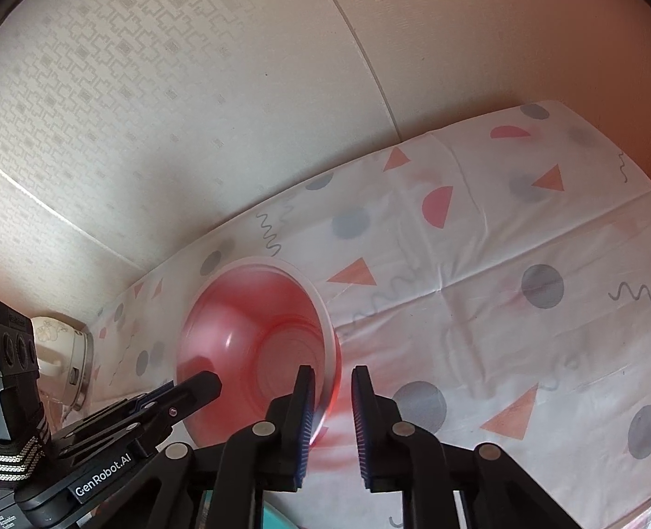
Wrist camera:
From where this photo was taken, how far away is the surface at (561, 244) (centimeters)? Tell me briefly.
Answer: Somewhere near 13.3 cm.
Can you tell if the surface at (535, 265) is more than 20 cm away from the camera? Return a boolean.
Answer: False
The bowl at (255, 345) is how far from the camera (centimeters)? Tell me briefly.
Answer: Its depth is about 18.2 cm.
